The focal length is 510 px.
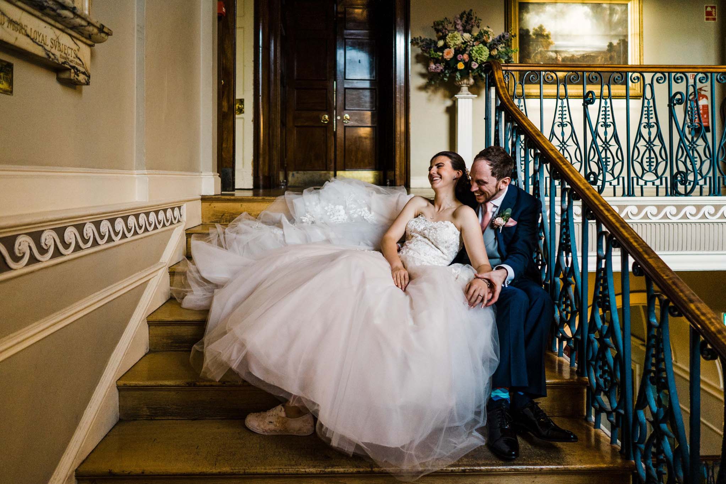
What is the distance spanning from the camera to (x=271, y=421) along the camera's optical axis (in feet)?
6.91

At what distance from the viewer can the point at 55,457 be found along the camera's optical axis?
5.80ft

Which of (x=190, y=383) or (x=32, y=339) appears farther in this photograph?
(x=190, y=383)

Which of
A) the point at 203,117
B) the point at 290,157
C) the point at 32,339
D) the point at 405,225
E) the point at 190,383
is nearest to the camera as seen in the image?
the point at 32,339

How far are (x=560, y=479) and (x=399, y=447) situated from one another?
676 mm

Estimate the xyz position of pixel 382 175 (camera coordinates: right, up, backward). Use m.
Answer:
(0.27, 0.91, -6.91)

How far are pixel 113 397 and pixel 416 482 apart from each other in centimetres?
132

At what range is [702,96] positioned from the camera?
233 inches

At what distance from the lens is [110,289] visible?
2.18 metres

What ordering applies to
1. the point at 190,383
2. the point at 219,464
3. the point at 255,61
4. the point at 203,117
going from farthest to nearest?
1. the point at 255,61
2. the point at 203,117
3. the point at 190,383
4. the point at 219,464

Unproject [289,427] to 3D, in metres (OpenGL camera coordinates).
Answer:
(-0.30, -0.76, -2.09)

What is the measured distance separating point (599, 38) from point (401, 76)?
8.89 ft

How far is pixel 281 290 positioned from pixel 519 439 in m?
1.17

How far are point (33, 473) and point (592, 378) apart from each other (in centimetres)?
217

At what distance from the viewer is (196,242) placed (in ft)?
9.14

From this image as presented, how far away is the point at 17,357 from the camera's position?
5.02 ft

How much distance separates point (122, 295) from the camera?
2322 mm

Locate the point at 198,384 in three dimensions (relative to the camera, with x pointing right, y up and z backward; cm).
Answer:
(-72, -63, -224)

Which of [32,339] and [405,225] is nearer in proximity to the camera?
[32,339]

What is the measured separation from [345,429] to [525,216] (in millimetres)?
1387

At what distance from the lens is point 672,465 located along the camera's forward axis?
5.76ft

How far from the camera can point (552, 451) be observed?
203cm

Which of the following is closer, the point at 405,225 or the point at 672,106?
the point at 405,225
